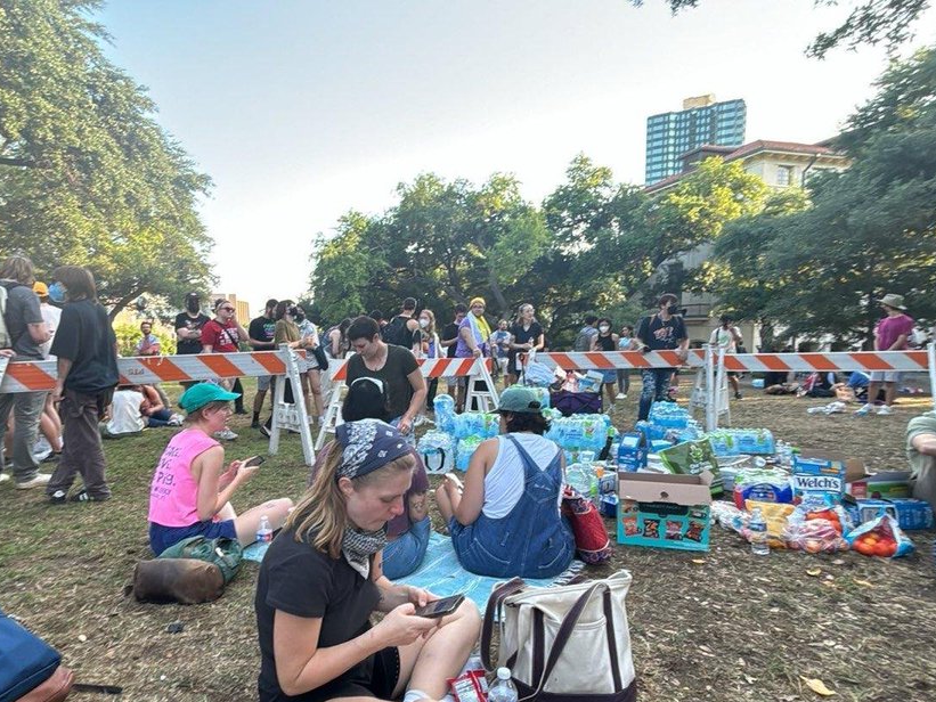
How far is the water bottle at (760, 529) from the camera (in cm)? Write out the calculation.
Edge pixels: (754, 508), (762, 556)
Real size: about 36.8 cm
Size in the image = sqrt((762 - 754)^2 + (556 - 508)^2) = 49 px
Focal length: about 570 px
Depth = focal length * real size / size in the image = 570 * 36.8 / 49 = 428.1 cm
